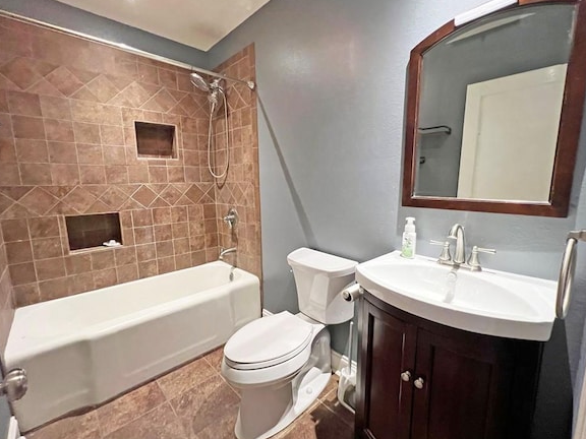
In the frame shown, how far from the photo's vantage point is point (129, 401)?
1561mm

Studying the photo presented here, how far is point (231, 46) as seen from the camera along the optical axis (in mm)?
2187

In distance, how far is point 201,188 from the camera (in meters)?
2.61

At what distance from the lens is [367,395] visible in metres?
1.05

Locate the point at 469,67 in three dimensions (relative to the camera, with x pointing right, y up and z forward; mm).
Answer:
(731, 629, 1061)

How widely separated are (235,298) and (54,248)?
1.35 meters

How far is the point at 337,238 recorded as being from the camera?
1604mm

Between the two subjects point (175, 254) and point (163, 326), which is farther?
point (175, 254)

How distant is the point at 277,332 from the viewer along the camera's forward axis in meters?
1.41

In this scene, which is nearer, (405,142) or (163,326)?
(405,142)

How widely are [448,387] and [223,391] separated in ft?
4.32

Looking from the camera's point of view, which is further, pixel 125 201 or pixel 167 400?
pixel 125 201

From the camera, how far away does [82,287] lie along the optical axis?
2.10 m

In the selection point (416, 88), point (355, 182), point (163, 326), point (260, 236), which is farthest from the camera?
point (260, 236)

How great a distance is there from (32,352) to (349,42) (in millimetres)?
2294

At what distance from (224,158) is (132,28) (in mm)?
1182

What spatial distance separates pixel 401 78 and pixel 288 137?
807 mm

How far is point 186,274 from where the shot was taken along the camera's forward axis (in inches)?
99.3

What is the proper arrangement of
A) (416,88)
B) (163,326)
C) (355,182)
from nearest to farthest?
1. (416,88)
2. (355,182)
3. (163,326)

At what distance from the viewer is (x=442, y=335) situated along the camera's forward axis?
774 mm

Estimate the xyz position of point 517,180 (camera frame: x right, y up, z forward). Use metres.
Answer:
(0.84, 0.15, 0.96)

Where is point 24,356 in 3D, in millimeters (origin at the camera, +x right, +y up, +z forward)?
(-1337, -684, 1360)

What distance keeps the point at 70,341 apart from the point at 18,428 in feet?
1.38
